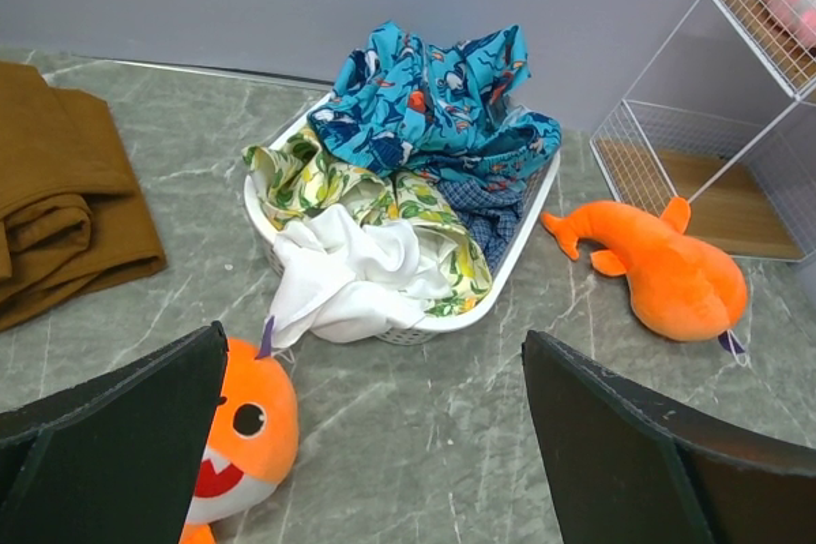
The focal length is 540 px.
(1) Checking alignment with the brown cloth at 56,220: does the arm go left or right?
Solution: Left.
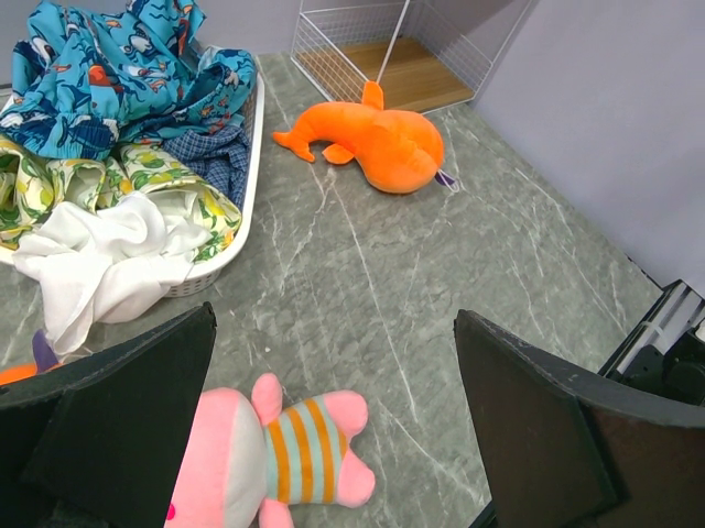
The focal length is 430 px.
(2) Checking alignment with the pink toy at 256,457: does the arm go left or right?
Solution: Left.
